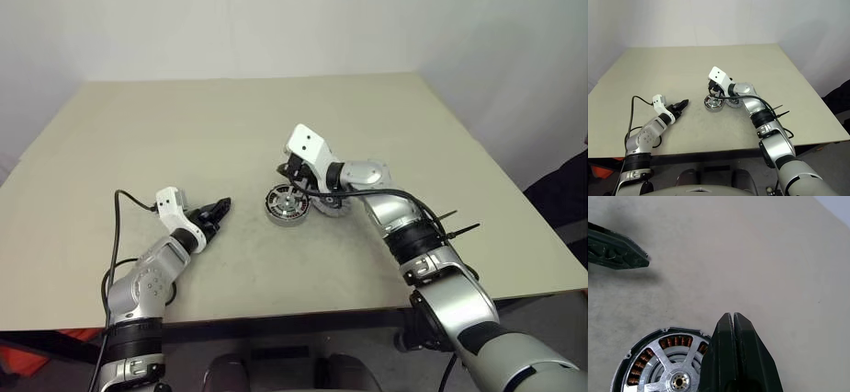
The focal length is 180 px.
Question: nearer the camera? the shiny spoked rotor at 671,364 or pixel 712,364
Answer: pixel 712,364

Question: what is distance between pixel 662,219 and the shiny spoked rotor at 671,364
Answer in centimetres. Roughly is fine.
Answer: 23 cm

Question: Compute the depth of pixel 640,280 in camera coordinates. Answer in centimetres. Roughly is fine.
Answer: 20 cm

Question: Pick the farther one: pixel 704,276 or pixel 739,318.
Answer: pixel 704,276

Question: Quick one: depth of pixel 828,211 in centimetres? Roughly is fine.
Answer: 51 cm

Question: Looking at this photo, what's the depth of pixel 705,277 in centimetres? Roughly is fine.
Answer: 23 cm

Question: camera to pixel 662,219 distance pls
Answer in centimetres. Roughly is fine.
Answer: 28 cm

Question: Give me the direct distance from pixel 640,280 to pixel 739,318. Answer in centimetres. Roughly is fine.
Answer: 15 cm

